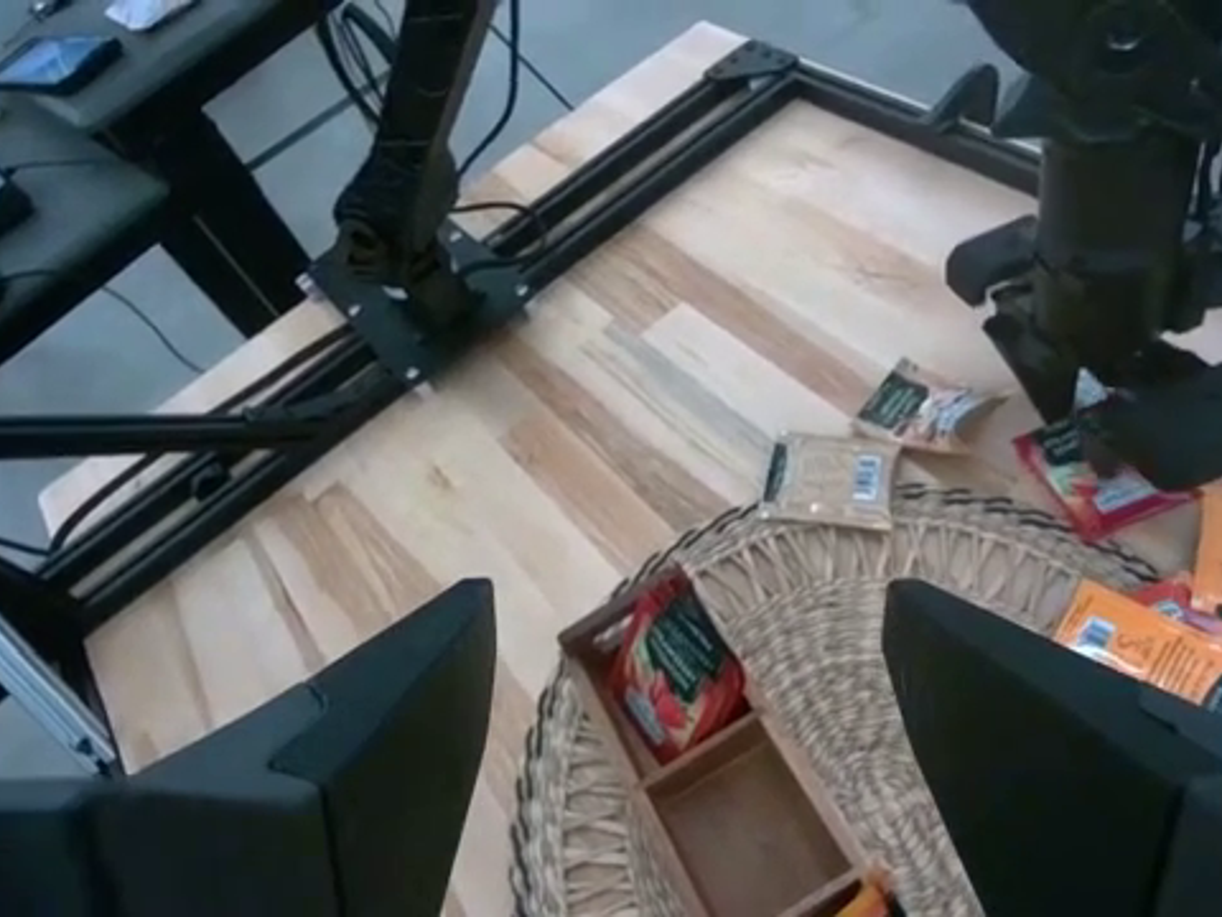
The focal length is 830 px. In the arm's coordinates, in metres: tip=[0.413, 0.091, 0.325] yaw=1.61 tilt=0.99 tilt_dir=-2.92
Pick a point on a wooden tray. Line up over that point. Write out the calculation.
Wooden tray: pixel (724, 803)
Going straight down, the gripper lands at: (827, 906)
Offset right in the picture ~ -0.043 m
Offset up in the picture ~ 0.046 m
Picture right, in the arm's axes = (cos(yaw), sin(yaw)) = (cos(1.61), sin(1.61)) = (-0.039, 0.999)
Picture up, in the arm's axes = (-sin(yaw), cos(yaw)) = (-0.999, -0.039)
Move = offset right * picture right + offset up * picture up = -0.043 * (-0.039, 0.999) + 0.046 * (-0.999, -0.039) = (-0.044, -0.045) m
Goal = tip + move = (0.413, 0.091) + (-0.044, -0.045) = (0.369, 0.046) m
Length of the move = sqrt((-0.044)**2 + (-0.045)**2) = 0.063 m
Lined up already (within 0.02 m)? 0.063 >= 0.02, so no
